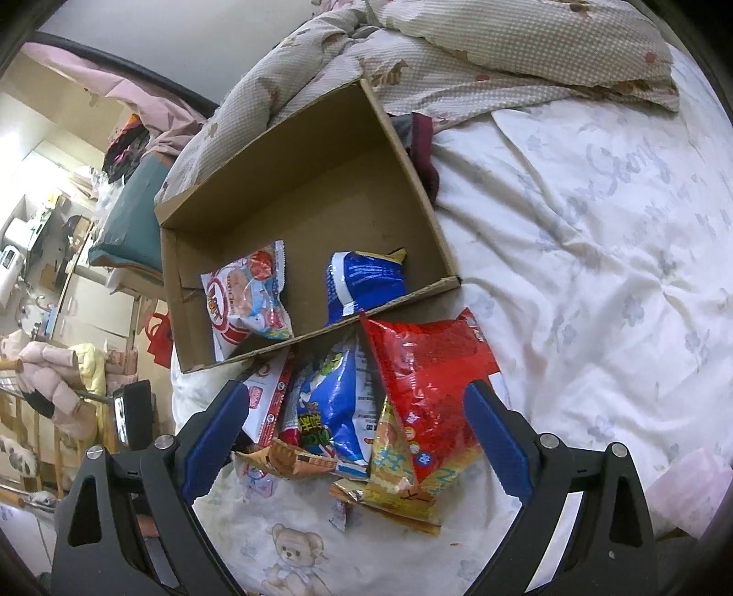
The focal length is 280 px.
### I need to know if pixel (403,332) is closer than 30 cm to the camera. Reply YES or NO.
YES

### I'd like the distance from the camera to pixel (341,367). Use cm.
The camera is 19.6 cm from pixel (341,367).

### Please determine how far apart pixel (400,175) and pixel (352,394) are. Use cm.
Roughly 21.4 cm in a straight line.

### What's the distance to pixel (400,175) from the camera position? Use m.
Maybe 0.265 m.

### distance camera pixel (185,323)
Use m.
Maybe 0.278 m.

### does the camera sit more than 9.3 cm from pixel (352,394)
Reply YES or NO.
YES

